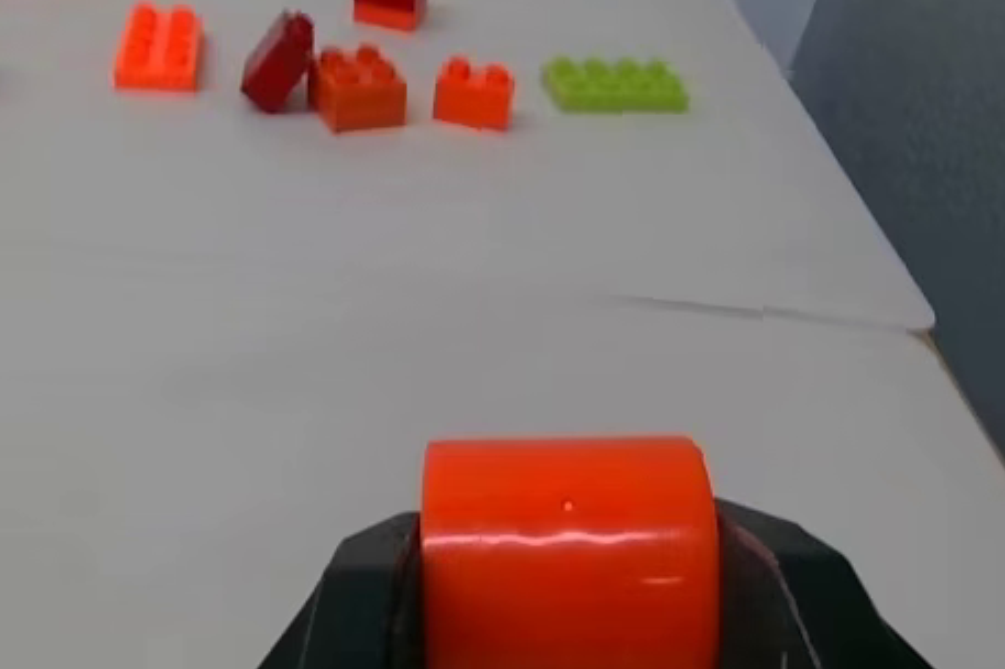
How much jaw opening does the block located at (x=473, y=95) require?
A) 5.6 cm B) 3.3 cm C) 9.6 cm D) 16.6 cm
B
